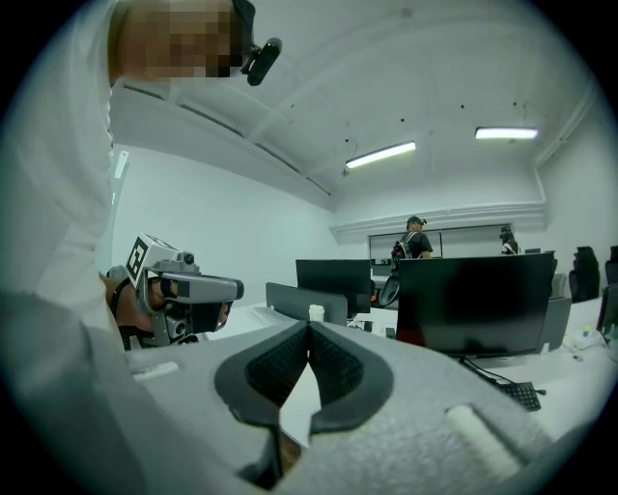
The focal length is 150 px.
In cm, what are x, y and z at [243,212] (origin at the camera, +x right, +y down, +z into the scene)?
(-101.7, -51.2, 206.7)

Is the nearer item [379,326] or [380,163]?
[379,326]

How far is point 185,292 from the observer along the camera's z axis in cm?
12.9

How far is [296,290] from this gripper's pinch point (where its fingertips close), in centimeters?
99.0

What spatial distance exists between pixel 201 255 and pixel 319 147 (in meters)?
2.929

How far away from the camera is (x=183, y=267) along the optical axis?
185mm

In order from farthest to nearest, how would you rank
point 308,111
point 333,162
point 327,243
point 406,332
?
point 327,243, point 333,162, point 308,111, point 406,332

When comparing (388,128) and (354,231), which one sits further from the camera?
(354,231)

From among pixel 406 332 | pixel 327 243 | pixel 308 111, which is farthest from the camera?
pixel 327 243

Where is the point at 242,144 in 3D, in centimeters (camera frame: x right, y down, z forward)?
(-118.3, -176.5, 210.1)

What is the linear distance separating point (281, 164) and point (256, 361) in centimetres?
325.0

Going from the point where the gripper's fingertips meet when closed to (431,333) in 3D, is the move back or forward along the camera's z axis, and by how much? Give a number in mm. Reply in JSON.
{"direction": "forward", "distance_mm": 281}

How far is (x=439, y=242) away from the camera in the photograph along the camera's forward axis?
2.804m

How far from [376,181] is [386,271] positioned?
242.4 cm

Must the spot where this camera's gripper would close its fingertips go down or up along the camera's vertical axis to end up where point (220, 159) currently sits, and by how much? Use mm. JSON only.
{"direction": "up", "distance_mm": 1369}

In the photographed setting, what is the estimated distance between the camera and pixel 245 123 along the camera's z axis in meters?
2.057

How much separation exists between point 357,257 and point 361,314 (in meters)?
3.064

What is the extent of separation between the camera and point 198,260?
1515mm

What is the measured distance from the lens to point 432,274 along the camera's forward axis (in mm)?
408

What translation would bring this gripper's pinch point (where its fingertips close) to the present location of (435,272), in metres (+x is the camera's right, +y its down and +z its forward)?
(0.428, 0.036, 0.296)

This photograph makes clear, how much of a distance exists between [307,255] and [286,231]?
0.750 metres

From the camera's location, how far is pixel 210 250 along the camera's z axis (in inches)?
64.92

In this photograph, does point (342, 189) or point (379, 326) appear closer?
point (379, 326)

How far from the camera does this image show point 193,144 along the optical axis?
1.471 meters

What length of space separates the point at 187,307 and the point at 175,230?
185.3cm

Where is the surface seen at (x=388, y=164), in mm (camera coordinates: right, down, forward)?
(1867, -1945, 2989)

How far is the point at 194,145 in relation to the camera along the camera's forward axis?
1.482 metres
